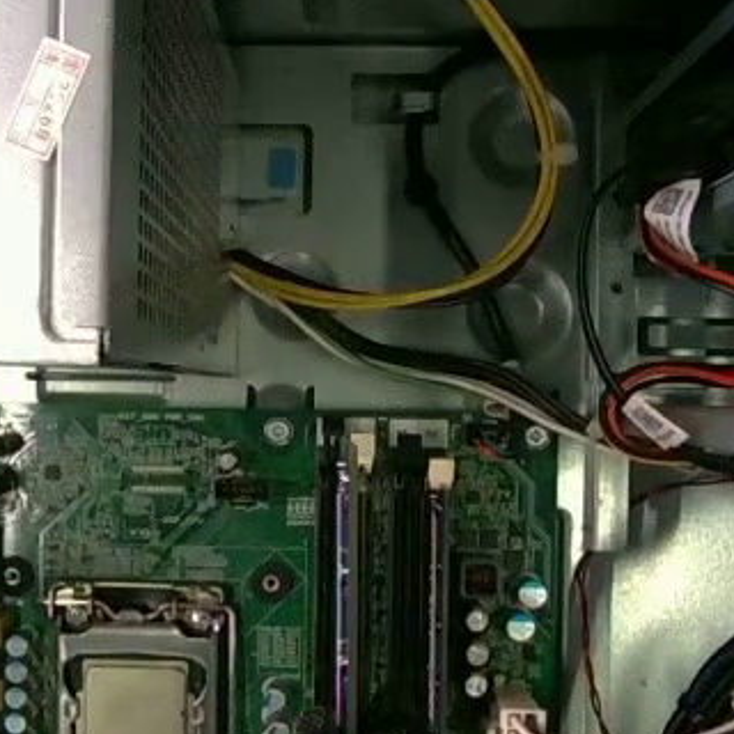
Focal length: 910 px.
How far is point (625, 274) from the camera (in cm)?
25.9
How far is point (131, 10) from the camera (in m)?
0.127
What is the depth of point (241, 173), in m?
0.270
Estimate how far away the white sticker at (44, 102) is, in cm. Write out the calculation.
Real size ≈ 1.5 cm
Endpoints: (26, 151), (66, 45)
Size in pixels = √((66 − 26)² + (151 − 45)²) = 113 px
Depth = focal length × real size / size in pixels = 910 × 1.5 / 113 = 12.1 cm
